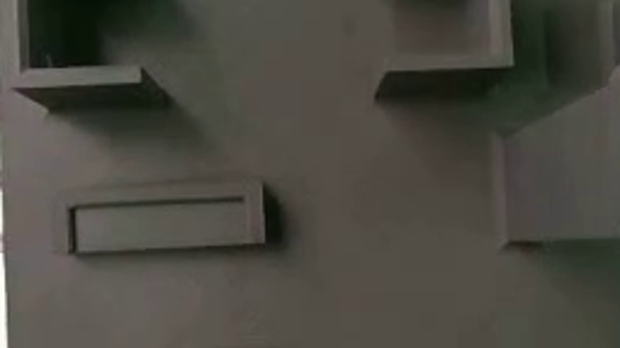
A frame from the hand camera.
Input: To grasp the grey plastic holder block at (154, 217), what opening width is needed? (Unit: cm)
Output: Around 1.8 cm.
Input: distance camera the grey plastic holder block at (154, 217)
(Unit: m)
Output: Around 0.266 m.
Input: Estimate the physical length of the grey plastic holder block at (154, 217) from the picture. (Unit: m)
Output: Around 0.056 m.
